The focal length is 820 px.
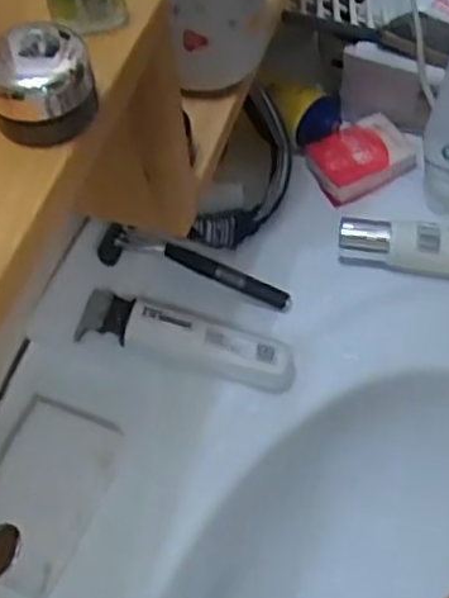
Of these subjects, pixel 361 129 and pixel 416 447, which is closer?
pixel 416 447

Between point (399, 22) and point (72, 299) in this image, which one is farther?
point (399, 22)

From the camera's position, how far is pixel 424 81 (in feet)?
2.04

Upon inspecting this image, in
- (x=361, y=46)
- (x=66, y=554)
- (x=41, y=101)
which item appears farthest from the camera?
(x=361, y=46)

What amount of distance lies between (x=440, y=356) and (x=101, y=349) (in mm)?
239

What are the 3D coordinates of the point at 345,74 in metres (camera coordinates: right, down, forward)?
(0.100, -0.186, 0.660)

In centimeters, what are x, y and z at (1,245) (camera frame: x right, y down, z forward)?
(-6.6, -1.6, 25.1)

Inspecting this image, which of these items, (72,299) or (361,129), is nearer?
(72,299)

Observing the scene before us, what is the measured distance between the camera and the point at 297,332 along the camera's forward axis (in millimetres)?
594

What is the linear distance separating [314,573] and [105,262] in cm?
25.6

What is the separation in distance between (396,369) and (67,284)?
0.24m

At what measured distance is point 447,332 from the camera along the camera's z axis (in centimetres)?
59.4

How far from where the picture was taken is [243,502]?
57.7 centimetres

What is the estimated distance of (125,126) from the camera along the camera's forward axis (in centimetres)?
36.9

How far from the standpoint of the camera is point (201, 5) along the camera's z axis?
0.40 metres

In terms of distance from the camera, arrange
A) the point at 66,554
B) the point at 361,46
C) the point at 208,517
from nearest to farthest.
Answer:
the point at 66,554 < the point at 208,517 < the point at 361,46

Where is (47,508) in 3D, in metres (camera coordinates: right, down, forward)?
(-0.102, 0.120, 0.509)

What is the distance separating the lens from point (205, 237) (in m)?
0.61

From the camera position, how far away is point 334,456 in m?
0.58

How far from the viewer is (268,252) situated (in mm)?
618

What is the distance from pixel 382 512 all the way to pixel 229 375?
0.14 metres

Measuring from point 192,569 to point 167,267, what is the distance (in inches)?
7.84

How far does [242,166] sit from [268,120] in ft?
0.16
